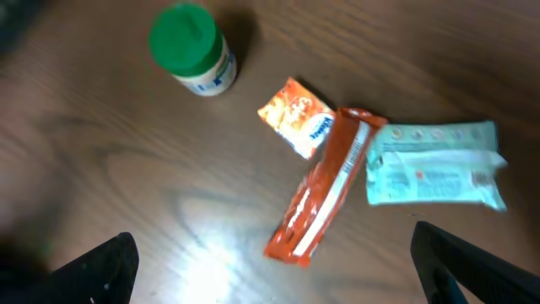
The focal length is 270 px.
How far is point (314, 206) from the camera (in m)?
0.274
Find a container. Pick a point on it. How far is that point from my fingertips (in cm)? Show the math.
Where the fingertips would meet: at (266, 251), depth ≈ 9.5 cm
Container: at (190, 50), depth ≈ 25.0 cm
Forward = object depth - fingertip depth = 25.0 - 9.5 = 15.5 cm
Right of the fingertips ≈ -7.1 cm
Down from the fingertips ≈ -12.7 cm
Distance = sqrt(forward^2 + right^2 + down^2) = sqrt(15.5^2 + (-7.1)^2 + (-12.7)^2) = 21.3 cm
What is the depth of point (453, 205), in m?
0.276
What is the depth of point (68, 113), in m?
0.354
